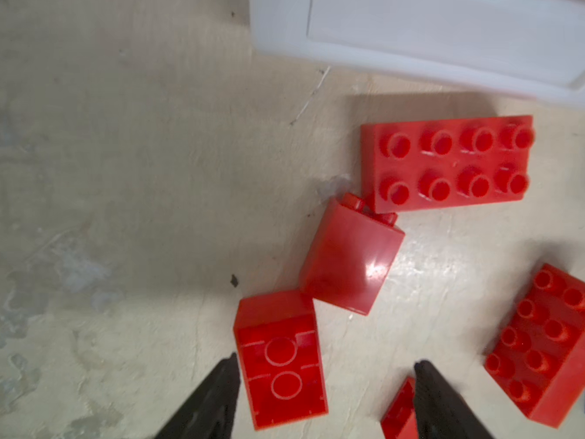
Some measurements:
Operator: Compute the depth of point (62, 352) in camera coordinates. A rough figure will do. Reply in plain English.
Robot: Point (62, 352) is at a depth of 0.14 metres.
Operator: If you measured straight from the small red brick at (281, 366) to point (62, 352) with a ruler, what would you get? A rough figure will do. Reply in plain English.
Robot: The vector from the small red brick at (281, 366) to point (62, 352) has a length of 0.10 metres.
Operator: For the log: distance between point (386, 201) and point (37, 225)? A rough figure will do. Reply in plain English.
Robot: In the real scene, point (386, 201) and point (37, 225) are separated by 0.14 metres, point to point.
